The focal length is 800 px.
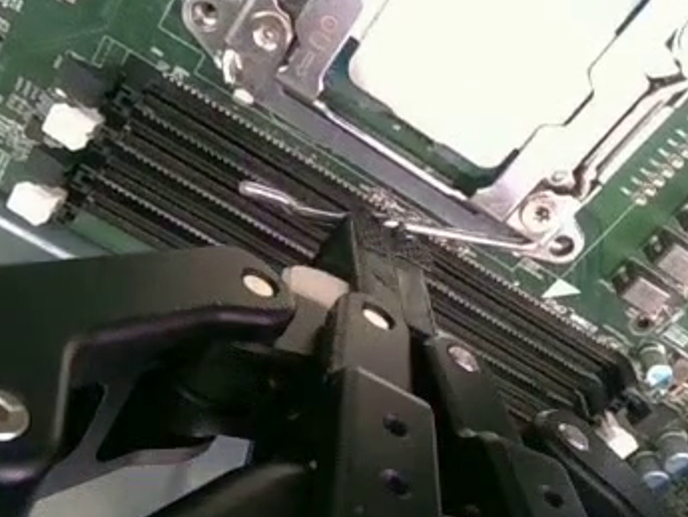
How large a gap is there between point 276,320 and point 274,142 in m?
0.076

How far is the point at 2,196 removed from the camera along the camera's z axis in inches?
7.18

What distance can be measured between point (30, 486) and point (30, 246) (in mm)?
124

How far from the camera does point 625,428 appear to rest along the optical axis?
7.56 inches

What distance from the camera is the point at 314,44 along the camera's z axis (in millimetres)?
156

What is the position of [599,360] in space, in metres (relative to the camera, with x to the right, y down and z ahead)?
(0.063, 0.025, 0.198)

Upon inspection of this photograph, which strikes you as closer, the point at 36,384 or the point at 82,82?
the point at 36,384

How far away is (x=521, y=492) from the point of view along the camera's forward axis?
90 millimetres

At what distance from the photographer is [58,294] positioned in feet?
0.285

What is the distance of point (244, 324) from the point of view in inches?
4.06

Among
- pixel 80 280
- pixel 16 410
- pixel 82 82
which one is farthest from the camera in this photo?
pixel 82 82

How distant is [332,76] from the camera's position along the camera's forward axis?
0.535 feet

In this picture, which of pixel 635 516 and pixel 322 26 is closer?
pixel 635 516

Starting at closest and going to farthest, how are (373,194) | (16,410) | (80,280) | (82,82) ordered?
(16,410), (80,280), (82,82), (373,194)

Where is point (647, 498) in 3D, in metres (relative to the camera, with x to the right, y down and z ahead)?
(0.042, 0.033, 0.110)

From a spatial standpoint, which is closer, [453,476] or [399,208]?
[453,476]

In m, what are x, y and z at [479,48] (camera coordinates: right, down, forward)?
(0.026, -0.040, 0.155)

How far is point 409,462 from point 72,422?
0.128 ft

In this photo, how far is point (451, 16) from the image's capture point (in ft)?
0.498

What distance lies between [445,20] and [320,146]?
0.039 m

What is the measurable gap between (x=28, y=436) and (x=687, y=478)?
8.06 inches

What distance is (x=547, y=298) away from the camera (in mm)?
193

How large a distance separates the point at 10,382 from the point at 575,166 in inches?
5.08
